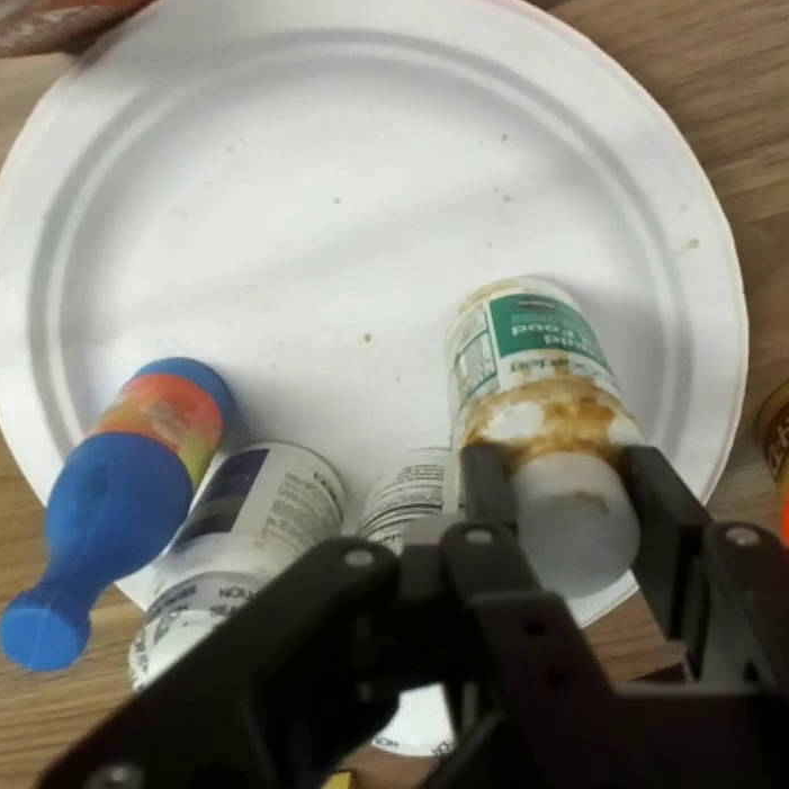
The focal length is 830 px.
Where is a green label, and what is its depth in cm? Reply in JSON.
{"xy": [538, 323], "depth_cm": 20.4}
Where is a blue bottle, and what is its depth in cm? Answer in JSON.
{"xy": [137, 464], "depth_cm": 20.1}
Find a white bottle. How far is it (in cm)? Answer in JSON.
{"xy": [268, 511], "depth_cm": 22.9}
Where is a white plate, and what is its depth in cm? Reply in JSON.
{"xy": [333, 149], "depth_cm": 22.7}
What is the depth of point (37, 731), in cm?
33.6
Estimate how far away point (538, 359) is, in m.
0.19
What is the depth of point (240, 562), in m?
0.21
